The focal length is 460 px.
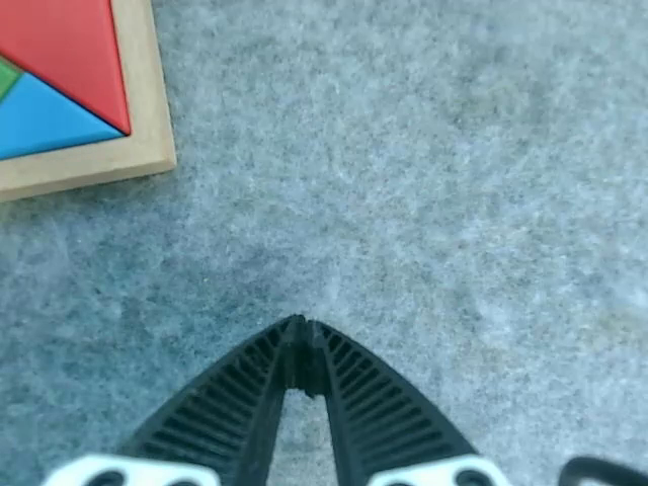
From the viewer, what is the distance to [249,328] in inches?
5.38

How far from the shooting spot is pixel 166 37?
0.486ft

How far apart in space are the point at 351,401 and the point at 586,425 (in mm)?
85

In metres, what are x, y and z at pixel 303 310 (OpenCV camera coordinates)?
(-0.010, 0.020, 0.138)

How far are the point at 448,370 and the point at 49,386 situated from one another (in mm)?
117

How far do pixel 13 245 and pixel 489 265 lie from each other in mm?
145

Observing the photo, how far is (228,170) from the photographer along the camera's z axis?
143mm

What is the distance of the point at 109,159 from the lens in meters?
0.133

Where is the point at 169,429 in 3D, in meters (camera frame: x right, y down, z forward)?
(-0.031, 0.034, 0.085)

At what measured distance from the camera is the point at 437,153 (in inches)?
5.73

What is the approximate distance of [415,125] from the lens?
146mm

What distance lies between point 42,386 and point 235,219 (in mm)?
73

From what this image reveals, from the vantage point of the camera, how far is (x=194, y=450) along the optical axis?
82 mm

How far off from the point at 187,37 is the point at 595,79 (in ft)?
0.439

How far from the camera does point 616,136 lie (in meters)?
0.148

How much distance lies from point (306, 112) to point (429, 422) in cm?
9.9

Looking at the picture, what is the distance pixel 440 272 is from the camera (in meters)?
0.141

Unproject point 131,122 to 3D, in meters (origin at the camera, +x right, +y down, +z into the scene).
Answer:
(-0.060, -0.036, 0.135)
